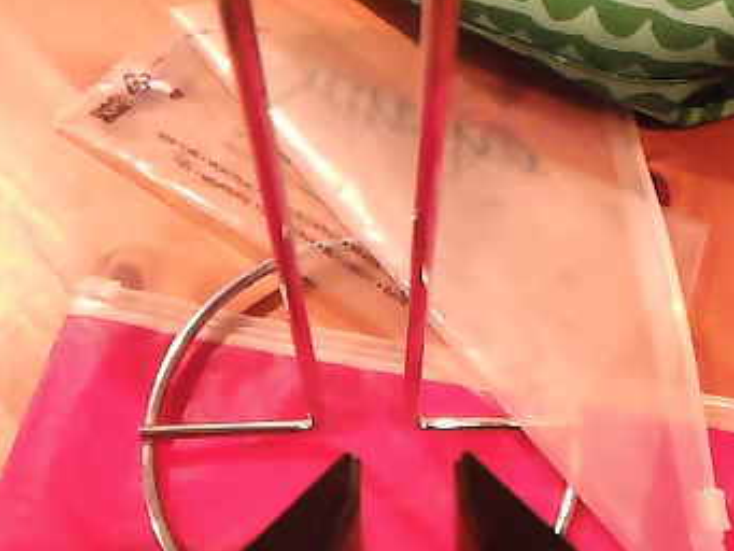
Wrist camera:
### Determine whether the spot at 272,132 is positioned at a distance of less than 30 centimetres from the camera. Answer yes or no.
No.

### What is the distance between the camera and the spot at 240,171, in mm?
Its depth is about 356 millimetres.

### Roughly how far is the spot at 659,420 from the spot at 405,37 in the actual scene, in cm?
I get 17.8 centimetres.

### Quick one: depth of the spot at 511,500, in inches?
Around 4.5 inches.

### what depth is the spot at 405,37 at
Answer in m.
About 0.384 metres.

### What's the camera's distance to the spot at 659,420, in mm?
303 millimetres from the camera.

